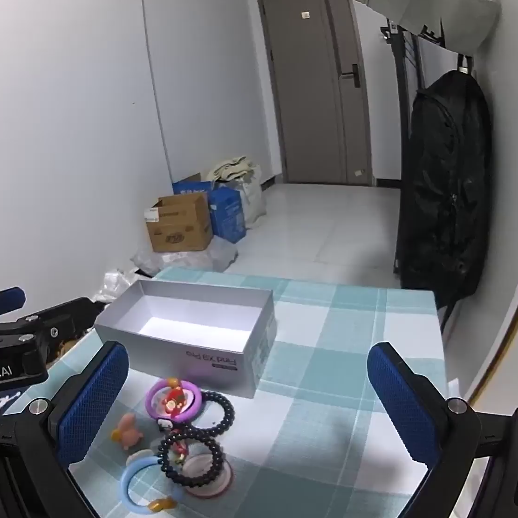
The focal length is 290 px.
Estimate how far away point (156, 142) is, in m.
1.302
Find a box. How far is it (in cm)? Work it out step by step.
Pixel: (177, 223)
Opposite edges: (147, 228), (209, 219)
Apparent size = sqrt((209 - 147)^2 + (228 - 219)^2) = 63 px
True size ≈ 28.5 cm
Depth = focal length * true size / apparent size = 290 * 28.5 / 63 = 131.2 cm
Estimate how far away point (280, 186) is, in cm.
260.3
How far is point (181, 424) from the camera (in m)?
0.216
